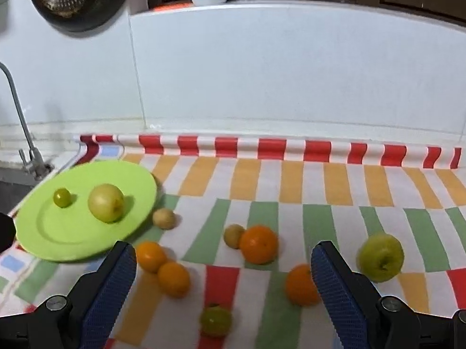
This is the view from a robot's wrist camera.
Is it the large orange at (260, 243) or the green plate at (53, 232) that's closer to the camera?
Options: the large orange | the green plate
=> the large orange
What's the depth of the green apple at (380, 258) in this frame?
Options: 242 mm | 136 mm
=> 242 mm
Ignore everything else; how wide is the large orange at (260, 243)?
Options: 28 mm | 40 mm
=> 40 mm
